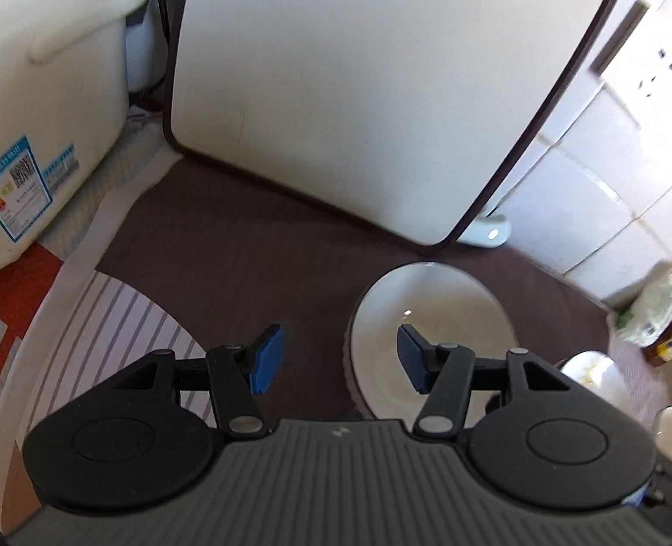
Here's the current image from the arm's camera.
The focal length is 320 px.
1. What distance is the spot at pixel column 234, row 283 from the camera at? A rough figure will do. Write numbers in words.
Twenty-two centimetres
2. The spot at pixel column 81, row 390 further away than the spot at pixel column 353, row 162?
No
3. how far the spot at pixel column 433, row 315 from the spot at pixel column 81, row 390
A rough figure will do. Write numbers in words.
Twenty-four centimetres
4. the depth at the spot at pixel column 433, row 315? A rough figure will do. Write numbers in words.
Twenty centimetres
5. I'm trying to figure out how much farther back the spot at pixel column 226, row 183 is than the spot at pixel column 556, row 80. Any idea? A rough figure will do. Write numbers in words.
Eleven centimetres
